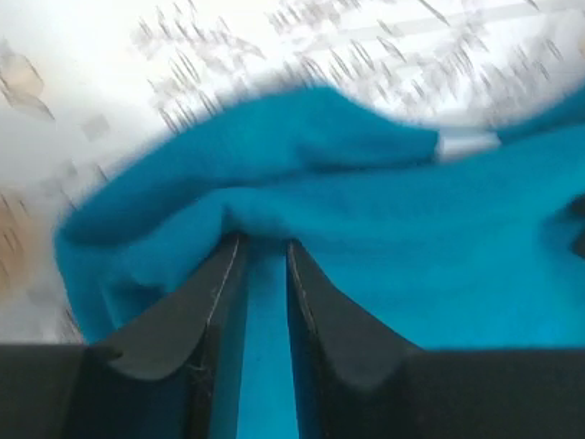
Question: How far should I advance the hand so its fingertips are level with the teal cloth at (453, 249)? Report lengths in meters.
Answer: 0.022 meters.

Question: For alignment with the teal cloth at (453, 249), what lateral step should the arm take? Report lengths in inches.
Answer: Right 2.5 inches.

